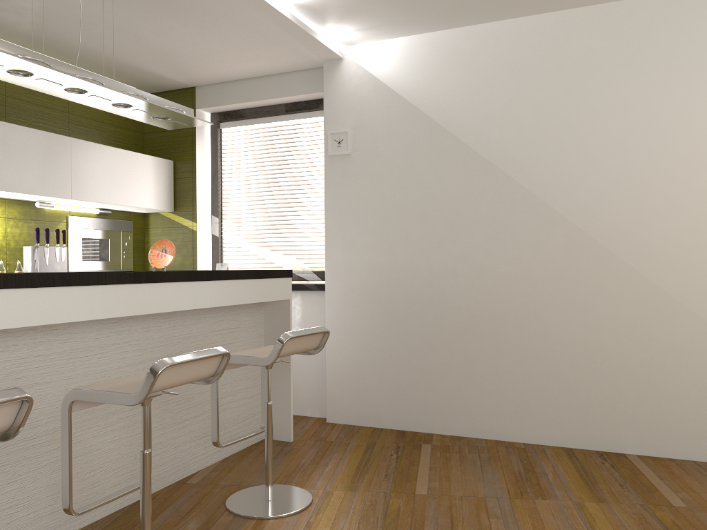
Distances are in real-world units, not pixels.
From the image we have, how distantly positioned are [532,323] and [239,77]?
2.94 metres

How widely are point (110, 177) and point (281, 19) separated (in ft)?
5.92

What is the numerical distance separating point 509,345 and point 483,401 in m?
0.42

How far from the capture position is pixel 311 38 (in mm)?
4070

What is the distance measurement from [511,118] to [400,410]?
2.12m

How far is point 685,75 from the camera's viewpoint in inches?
141

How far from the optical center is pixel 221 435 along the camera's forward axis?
3671 millimetres

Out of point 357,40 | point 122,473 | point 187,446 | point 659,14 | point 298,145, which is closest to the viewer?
point 122,473

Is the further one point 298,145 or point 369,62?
point 298,145

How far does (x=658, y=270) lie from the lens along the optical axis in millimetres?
3640

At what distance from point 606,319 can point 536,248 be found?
61 centimetres

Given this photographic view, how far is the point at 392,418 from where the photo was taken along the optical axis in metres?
4.31

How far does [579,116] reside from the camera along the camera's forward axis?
3.82 meters

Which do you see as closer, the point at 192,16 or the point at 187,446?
the point at 187,446

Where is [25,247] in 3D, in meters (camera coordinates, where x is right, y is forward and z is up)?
(-2.23, 4.17, 0.12)

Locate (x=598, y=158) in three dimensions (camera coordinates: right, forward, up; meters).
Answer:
(1.51, 3.77, 0.66)

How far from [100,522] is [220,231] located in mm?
2864

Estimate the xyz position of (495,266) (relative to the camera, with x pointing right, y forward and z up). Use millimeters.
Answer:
(932, 4022, -11)

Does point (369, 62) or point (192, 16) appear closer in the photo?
point (192, 16)

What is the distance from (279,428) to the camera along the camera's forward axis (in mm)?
4057

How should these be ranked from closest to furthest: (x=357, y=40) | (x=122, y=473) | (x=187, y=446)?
(x=122, y=473)
(x=187, y=446)
(x=357, y=40)

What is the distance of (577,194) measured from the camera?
3819mm

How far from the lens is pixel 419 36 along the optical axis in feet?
13.9
